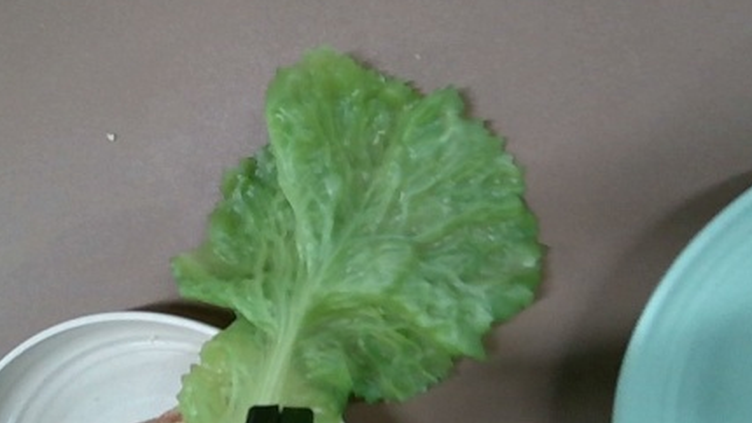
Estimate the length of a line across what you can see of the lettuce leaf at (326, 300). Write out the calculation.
Real size ≈ 10.1 cm
Endpoints: (207, 236), (451, 369)
Size in pixels = √((451 - 207)² + (369 - 236)²) = 278 px
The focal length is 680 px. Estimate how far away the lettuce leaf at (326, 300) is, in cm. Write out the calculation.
Depth = focal length · real size / size in pixels = 680 · 10.1 / 278 = 24.7 cm
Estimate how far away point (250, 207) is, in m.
0.253
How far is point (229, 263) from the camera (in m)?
0.246
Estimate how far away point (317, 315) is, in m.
0.223
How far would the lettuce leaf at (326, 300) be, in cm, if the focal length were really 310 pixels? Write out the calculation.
Depth = focal length · real size / size in pixels = 310 · 10.1 / 278 = 11.3 cm
